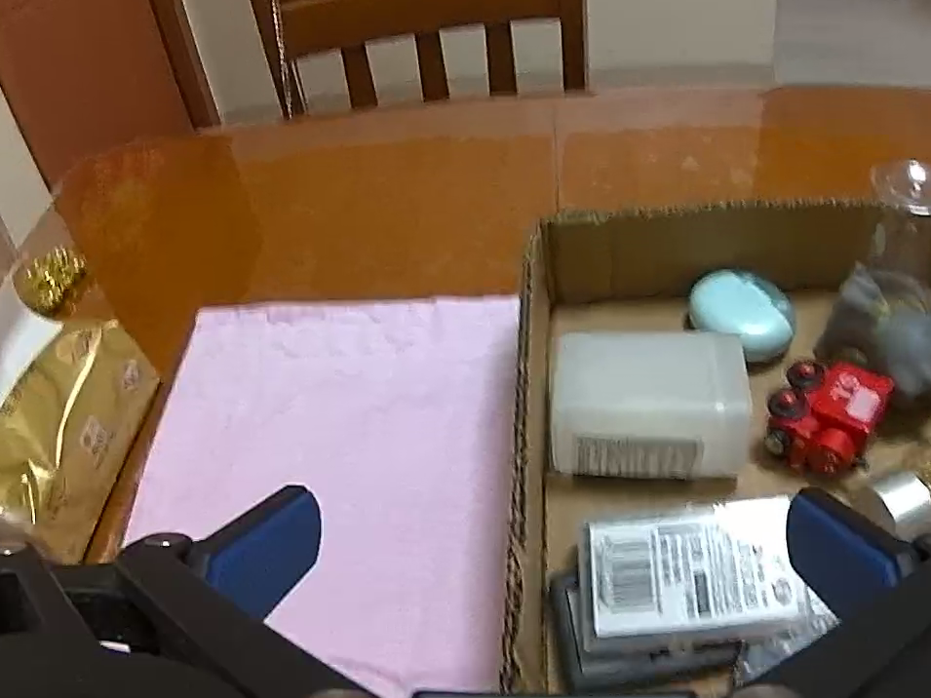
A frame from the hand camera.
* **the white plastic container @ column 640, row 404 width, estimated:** 8.1cm.
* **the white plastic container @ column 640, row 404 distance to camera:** 29.2cm.
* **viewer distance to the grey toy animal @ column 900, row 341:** 31.2cm.
